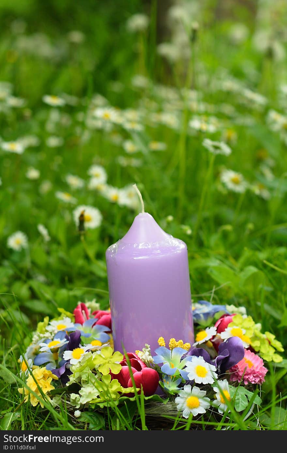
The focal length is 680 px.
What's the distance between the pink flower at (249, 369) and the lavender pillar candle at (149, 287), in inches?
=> 4.3 inches
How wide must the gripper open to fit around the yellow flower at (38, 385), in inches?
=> 1.3 inches
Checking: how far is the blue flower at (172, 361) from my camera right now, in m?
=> 0.560 metres
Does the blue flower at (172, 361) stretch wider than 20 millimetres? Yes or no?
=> yes
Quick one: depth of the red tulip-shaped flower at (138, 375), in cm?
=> 54.5 centimetres
